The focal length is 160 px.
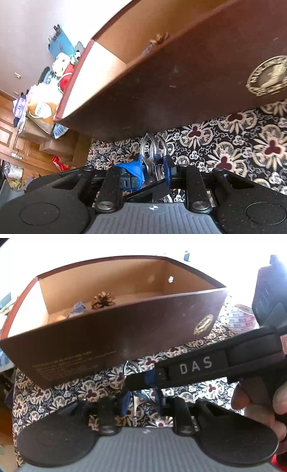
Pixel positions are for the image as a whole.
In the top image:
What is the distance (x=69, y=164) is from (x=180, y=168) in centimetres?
144.8

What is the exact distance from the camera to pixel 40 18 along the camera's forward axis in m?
0.664

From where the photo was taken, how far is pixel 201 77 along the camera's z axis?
9.1 centimetres

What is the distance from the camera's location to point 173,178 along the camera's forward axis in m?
0.092

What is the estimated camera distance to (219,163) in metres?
0.135

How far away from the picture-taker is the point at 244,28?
5.6 centimetres

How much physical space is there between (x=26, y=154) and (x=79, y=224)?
2500 millimetres

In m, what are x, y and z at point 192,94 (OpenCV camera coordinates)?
(0.035, -0.016, 0.110)

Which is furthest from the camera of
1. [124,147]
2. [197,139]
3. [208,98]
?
[124,147]

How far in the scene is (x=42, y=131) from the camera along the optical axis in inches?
37.73

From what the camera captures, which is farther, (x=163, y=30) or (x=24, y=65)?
(x=24, y=65)

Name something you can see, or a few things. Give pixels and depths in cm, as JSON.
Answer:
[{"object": "open brown box", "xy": [197, 74], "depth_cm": 8.9}, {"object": "flowered cloth", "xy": [262, 150], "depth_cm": 10.9}]

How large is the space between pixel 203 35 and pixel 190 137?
127 mm

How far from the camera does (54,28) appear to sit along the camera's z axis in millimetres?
711

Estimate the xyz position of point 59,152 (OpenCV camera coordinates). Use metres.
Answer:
(-0.634, 0.263, 1.088)

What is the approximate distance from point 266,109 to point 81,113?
17.8cm

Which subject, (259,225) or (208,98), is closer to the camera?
(259,225)

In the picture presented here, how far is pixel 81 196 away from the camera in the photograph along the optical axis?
64 mm
